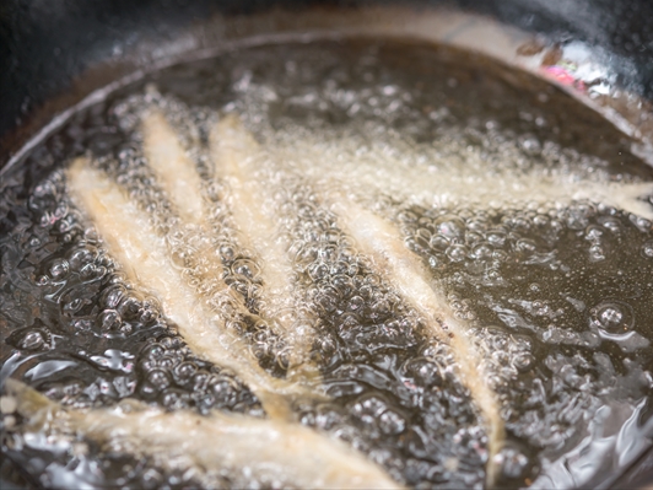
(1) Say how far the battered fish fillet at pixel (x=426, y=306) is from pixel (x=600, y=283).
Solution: The distance is about 5.8 cm.
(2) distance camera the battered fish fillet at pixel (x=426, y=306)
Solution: Somewhere near 32.6 cm.
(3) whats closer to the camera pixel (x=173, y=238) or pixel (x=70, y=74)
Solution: Pixel (x=173, y=238) is nearer.
